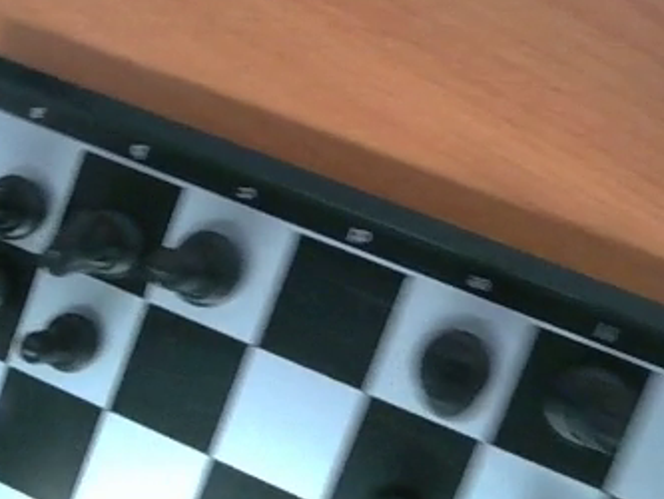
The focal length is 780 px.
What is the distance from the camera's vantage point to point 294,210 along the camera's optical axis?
0.657 feet

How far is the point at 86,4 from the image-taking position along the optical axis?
0.230 metres

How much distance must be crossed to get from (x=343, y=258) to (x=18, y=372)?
95mm

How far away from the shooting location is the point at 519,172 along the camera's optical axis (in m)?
0.208

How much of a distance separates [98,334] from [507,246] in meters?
0.109

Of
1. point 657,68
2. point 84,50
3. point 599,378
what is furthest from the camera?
point 84,50

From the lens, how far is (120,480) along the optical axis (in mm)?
206

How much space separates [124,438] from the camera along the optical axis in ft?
0.676

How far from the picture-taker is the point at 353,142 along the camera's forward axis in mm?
215

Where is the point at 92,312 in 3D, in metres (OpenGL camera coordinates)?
(-0.064, -0.017, -0.209)

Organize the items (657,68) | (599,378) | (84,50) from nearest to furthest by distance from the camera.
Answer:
1. (599,378)
2. (657,68)
3. (84,50)

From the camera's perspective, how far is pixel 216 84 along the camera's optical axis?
0.223 meters

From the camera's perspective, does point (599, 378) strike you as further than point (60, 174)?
No

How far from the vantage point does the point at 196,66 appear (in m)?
0.224

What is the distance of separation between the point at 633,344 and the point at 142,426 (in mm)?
126

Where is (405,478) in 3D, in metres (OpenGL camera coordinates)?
(0.018, -0.057, -0.193)

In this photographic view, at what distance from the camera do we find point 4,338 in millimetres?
213

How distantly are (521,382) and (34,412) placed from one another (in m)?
0.130

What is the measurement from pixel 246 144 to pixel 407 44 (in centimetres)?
5.2

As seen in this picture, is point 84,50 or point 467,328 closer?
point 467,328

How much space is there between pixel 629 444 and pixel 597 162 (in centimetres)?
7.2

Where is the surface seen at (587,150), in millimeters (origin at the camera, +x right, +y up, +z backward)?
(67, 26, -205)
